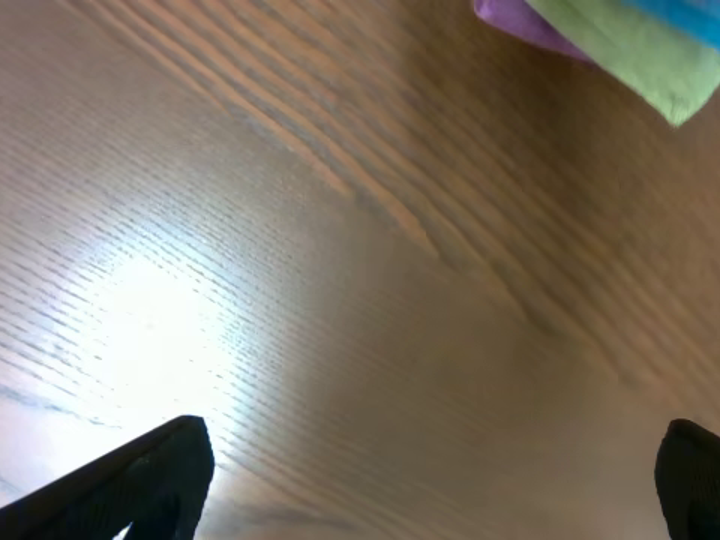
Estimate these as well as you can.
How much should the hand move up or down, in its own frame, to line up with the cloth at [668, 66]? up: 56mm
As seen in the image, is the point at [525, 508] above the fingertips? no
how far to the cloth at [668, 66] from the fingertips 246mm
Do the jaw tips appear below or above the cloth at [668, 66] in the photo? below
